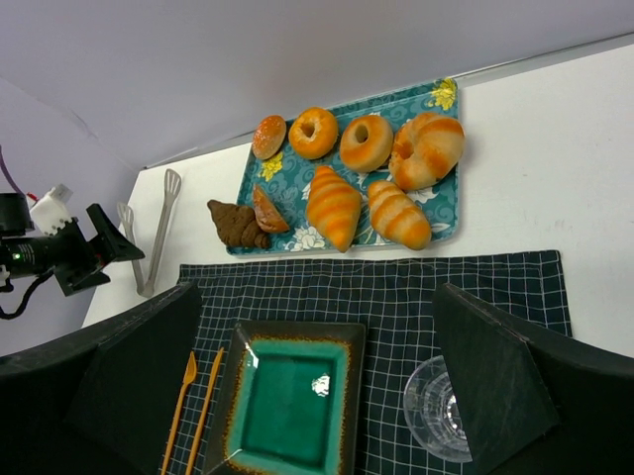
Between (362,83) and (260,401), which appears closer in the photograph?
(260,401)

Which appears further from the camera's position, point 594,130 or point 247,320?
point 247,320

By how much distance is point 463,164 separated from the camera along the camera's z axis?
1.684 feet

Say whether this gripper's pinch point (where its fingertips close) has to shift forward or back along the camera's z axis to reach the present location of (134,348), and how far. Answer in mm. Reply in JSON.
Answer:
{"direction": "back", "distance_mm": 49}

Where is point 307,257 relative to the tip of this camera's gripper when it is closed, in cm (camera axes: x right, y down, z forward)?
(-0.9, 1.2, 43.1)

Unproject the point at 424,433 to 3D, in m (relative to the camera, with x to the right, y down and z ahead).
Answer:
(0.098, 0.175, 0.341)

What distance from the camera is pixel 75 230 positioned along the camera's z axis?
1.980 ft

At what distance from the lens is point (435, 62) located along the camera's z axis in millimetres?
578

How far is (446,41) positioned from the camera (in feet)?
1.781

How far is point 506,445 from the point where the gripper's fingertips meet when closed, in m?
0.080

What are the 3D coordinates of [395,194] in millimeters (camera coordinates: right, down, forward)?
(105, -53, 499)

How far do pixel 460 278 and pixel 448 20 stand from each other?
1.123ft

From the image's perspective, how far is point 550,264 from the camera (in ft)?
1.338

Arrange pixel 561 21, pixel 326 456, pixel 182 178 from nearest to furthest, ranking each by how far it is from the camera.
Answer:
pixel 326 456
pixel 561 21
pixel 182 178

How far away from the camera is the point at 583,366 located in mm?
65

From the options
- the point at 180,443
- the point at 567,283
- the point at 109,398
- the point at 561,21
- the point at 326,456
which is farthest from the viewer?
the point at 180,443

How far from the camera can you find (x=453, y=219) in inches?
19.07

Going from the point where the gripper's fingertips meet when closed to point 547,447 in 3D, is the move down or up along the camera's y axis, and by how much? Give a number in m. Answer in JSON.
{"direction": "down", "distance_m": 0.019}

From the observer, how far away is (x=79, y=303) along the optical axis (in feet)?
2.735

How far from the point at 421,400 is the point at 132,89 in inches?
28.62

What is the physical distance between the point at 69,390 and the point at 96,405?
11 mm

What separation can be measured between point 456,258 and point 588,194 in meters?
0.155

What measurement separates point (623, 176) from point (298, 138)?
437 millimetres

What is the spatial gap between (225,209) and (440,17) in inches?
16.23

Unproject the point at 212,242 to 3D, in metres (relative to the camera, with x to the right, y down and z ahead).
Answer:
(-0.181, 0.013, 0.700)

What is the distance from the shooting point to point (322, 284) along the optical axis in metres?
0.542

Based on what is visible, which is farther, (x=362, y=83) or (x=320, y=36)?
(x=362, y=83)
